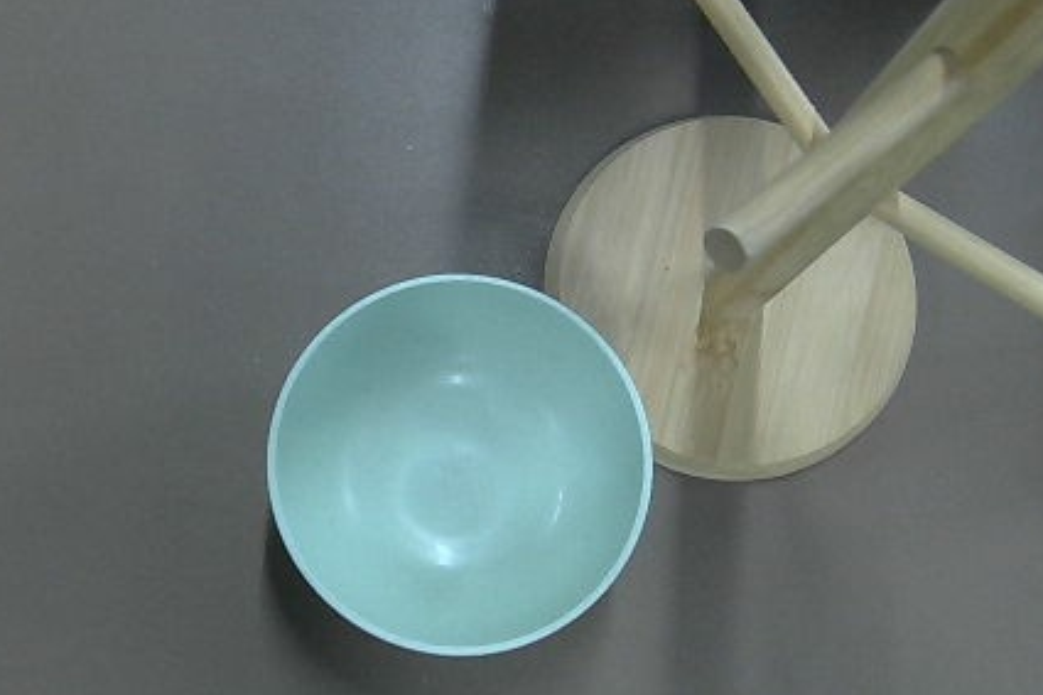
Side to side, the width of the green bowl located at (457,465) is about 13.3 cm.
The green bowl located at (457,465) appears at a camera distance of 43.8 cm.
